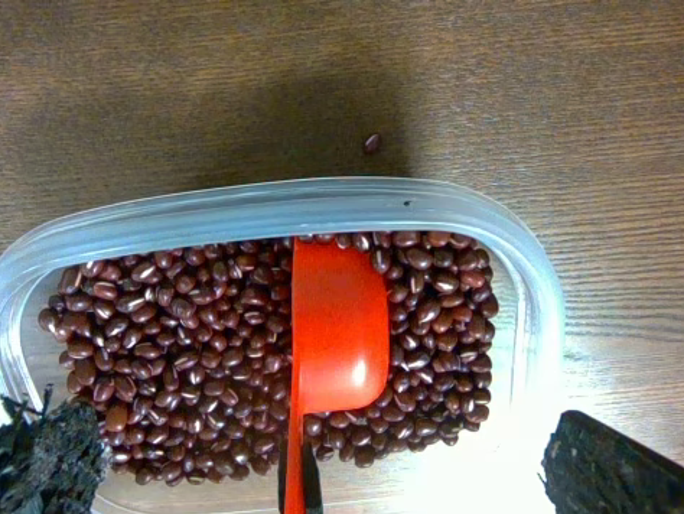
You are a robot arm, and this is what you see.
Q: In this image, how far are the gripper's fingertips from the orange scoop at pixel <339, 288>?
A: 5.0 cm
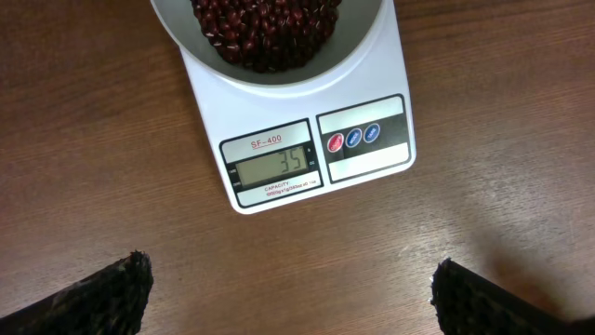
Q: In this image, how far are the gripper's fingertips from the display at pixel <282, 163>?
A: 13.9 cm
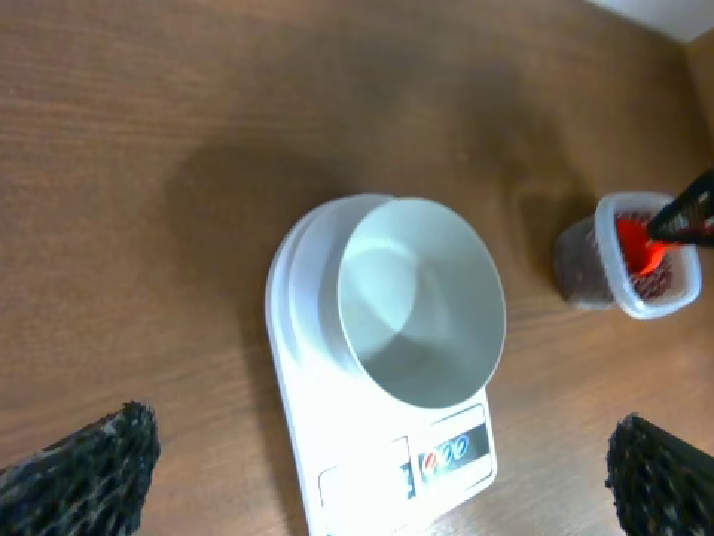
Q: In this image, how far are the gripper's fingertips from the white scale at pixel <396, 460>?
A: 23.1 cm
